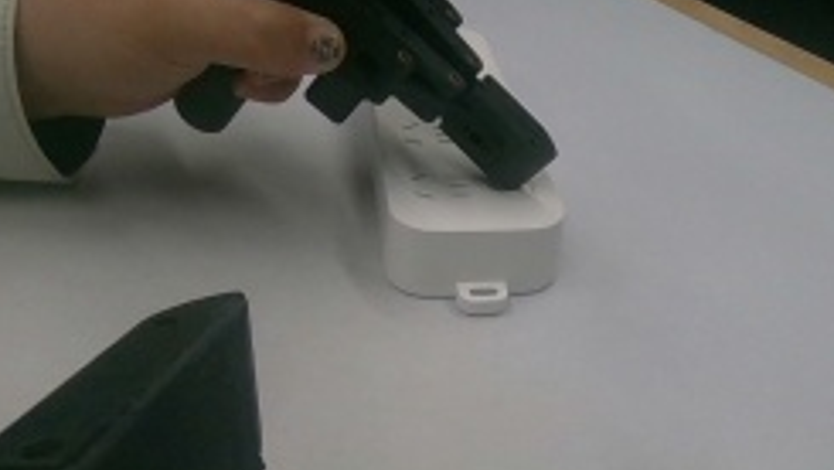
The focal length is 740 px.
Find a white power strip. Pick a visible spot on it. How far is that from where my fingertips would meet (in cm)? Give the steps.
Where the fingertips would meet: pixel (547, 322), depth: about 11.2 cm
White power strip: pixel (468, 233), depth: about 26.4 cm
Ahead = object depth - fingertip depth = 26.4 - 11.2 = 15.2 cm
Right of the fingertips: about -1.6 cm
Down from the fingertips: about -2.3 cm
Total distance = sqrt(ahead^2 + right^2 + down^2) = sqrt(15.2^2 + (-1.6)^2 + (-2.3)^2) = 15.5 cm
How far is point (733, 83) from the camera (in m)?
0.49
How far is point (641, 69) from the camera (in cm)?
49.1
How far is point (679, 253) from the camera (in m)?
0.32
